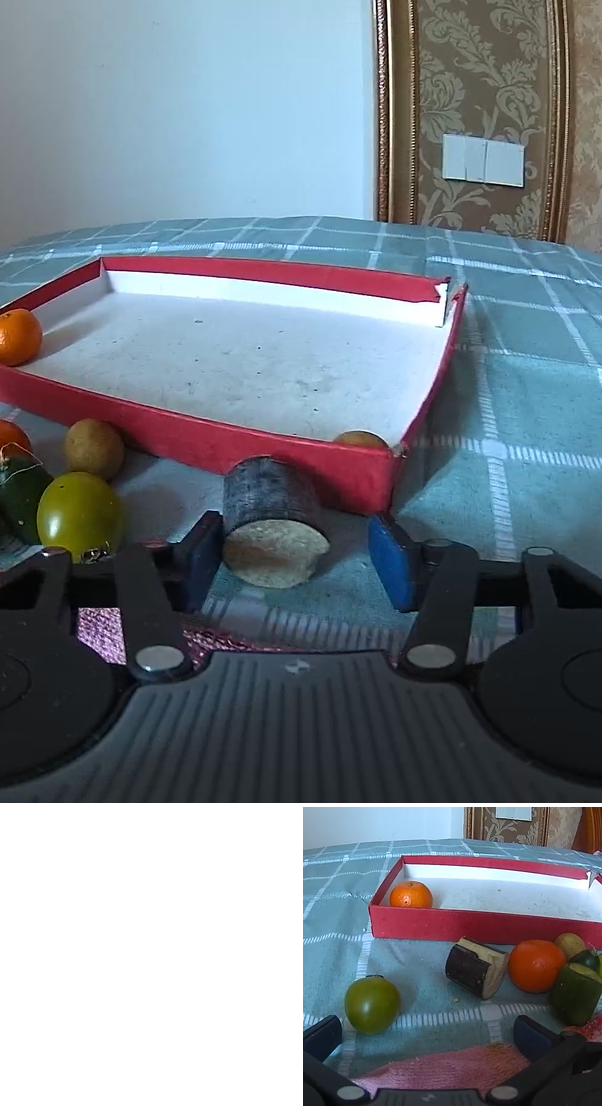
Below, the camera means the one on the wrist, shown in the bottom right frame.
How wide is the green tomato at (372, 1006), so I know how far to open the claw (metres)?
About 0.033 m
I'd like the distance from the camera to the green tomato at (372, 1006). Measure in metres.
About 0.140 m
